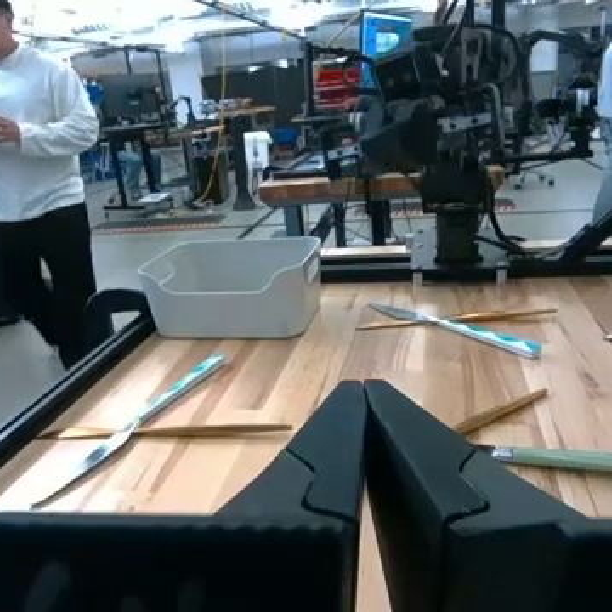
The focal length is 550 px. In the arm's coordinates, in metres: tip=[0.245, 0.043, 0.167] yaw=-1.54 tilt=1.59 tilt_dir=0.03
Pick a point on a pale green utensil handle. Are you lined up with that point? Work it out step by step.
Pale green utensil handle: pixel (573, 459)
Where the gripper would land if lowered straight down: below the picture
Gap right in the picture ≈ 0.140 m
Gap up in the picture ≈ 0.211 m
Picture right, in the arm's axes = (cos(yaw), sin(yaw)) = (cos(-1.54), sin(-1.54)) = (0.031, -1.000)
Picture up, in the arm's axes = (-sin(yaw), cos(yaw)) = (1.000, 0.031)
Move = gap right · picture right + gap up · picture up = 0.140 · (0.031, -1.000) + 0.211 · (1.000, 0.031) = (0.215, -0.133) m
New position = tip + move = (0.245, 0.043) + (0.215, -0.133) = (0.460, -0.090) m
Distance to move = √(0.215² + (-0.133)²) = 0.253 m
Lined up (within 0.02 m)? 0.253 ≥ 0.02, so no
